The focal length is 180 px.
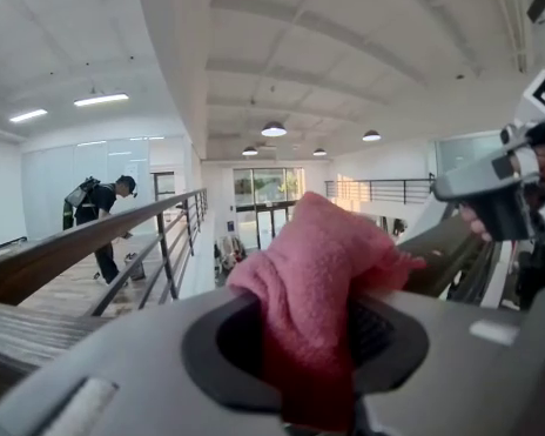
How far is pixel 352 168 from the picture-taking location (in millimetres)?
6865

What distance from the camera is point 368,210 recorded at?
6.299 meters

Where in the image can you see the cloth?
(313, 286)

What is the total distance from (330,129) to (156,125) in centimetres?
647.9

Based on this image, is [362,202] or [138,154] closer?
[138,154]

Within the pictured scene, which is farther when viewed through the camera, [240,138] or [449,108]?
[240,138]

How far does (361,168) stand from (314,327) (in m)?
7.572

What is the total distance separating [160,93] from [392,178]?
7.100 meters

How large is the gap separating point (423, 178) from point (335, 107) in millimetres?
3676

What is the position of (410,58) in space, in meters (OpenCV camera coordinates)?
(2.857, -3.311, 2.081)

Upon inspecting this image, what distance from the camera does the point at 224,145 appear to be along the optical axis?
22.256 ft

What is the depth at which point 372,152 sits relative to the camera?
5.738 meters

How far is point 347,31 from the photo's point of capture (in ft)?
5.921

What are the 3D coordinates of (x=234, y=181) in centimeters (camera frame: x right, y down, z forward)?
(-165.4, -153.2, 742.3)

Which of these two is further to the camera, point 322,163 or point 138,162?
point 322,163

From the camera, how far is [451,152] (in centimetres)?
382.8

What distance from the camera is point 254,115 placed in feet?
17.332

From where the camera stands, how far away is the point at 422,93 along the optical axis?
3.081 m
